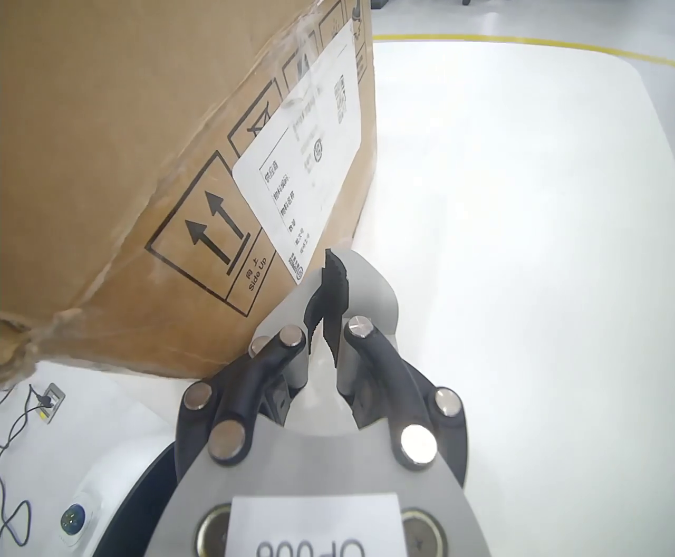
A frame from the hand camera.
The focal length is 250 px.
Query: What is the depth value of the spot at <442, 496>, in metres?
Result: 0.049
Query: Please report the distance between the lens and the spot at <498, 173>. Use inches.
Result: 9.1
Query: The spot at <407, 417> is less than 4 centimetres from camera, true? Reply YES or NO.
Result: NO
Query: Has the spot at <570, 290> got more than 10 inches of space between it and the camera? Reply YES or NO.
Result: NO
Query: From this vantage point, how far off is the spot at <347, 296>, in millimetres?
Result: 100
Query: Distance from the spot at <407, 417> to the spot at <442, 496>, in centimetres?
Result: 1.6
